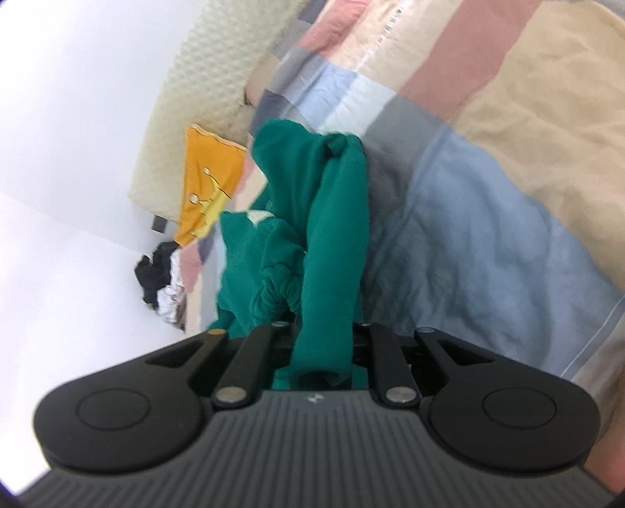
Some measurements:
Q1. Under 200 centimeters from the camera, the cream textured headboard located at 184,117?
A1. yes

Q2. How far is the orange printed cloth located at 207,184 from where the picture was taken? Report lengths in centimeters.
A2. roughly 115.4 centimeters

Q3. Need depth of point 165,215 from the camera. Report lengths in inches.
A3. roughly 56.3 inches

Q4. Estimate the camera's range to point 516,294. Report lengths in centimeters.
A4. roughly 16.2 centimeters

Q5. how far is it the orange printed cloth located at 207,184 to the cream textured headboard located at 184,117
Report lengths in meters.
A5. roughly 0.334 meters

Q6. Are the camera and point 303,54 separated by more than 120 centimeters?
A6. no

